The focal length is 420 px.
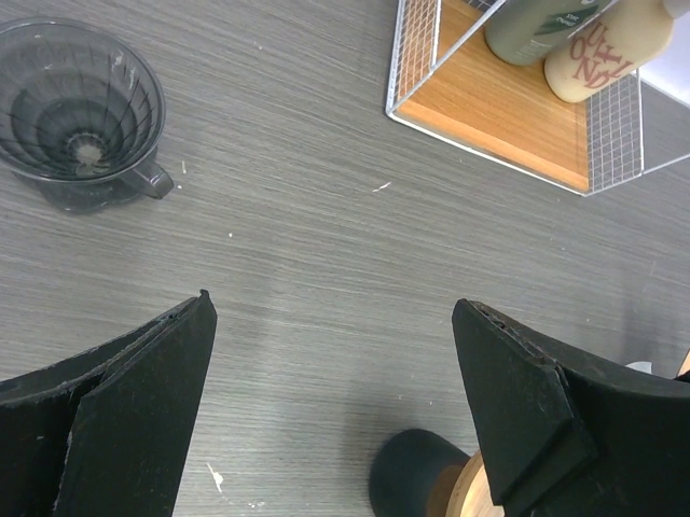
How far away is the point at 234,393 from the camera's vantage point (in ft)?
1.076

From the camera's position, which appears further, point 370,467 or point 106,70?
point 370,467

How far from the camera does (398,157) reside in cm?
43.9

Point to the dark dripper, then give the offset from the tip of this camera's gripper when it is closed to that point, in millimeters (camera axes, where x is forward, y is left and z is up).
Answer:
(426, 478), offset (163, -63, -144)

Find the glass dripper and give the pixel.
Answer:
(81, 113)

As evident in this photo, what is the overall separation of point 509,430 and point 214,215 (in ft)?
0.976

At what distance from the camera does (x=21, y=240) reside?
0.290 m

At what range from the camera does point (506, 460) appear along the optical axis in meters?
0.106

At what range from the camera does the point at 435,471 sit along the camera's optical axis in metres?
0.313

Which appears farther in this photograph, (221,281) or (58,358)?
(221,281)

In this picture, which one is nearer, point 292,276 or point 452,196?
point 292,276

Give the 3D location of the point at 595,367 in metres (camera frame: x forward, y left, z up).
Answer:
(0.084, -0.050, -0.021)

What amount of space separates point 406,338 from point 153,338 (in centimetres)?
32.0

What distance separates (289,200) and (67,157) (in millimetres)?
170

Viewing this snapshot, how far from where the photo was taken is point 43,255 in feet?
0.963

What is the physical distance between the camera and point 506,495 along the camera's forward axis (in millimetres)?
106

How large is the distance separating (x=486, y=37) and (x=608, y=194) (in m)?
0.271

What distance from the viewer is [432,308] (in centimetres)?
41.9

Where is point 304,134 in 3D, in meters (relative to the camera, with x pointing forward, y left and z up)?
(0.399, 0.039, 0.119)
